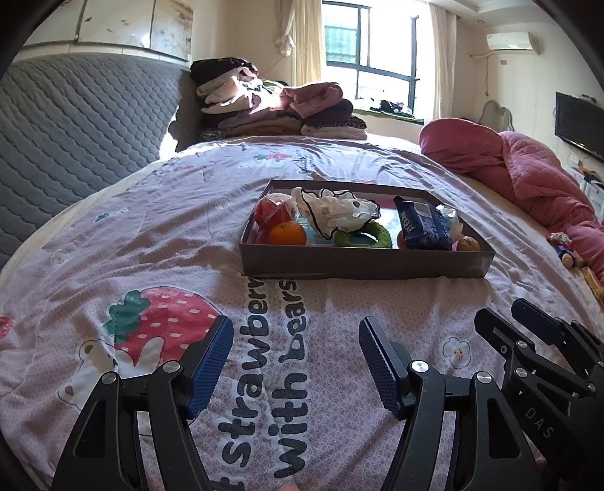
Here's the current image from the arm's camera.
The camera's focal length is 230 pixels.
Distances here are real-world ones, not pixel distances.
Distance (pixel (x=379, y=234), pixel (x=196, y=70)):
61.1 inches
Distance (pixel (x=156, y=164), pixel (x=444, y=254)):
33.9 inches
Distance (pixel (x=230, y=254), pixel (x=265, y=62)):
112.1 inches
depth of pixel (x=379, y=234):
10.0 inches
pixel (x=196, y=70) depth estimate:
39.1 inches
